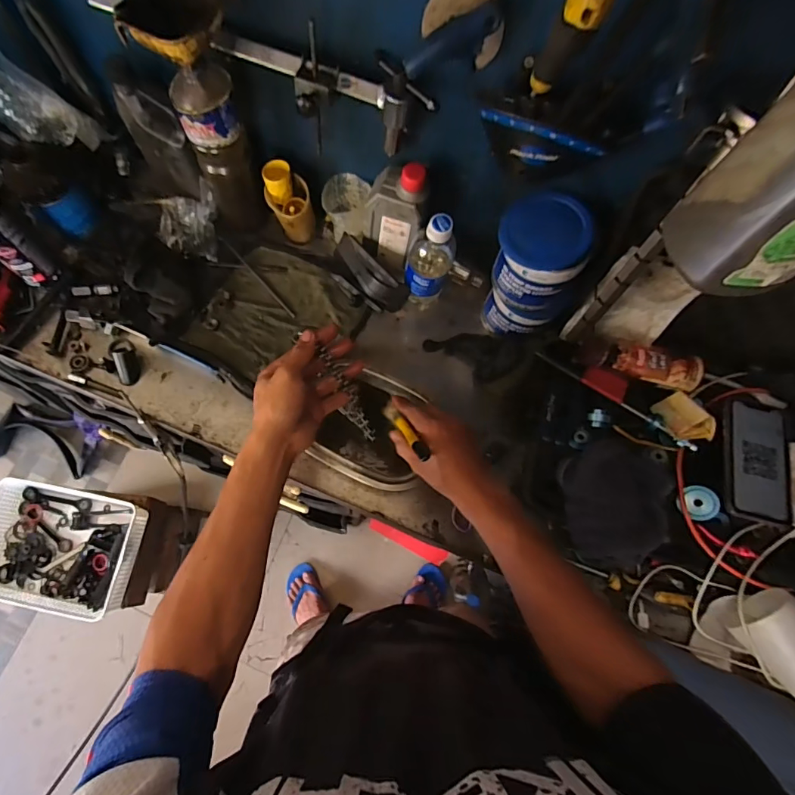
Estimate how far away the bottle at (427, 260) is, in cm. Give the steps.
Edges: (451, 217), (410, 300)
Real size ≈ 13.0 cm
Size in the image = sqrt((451 - 410)^2 + (300 - 217)^2) = 93 px
Focal length ≈ 450 px
Depth = focal length * real size / size in the image = 450 * 13.0 / 93 = 62.9 cm
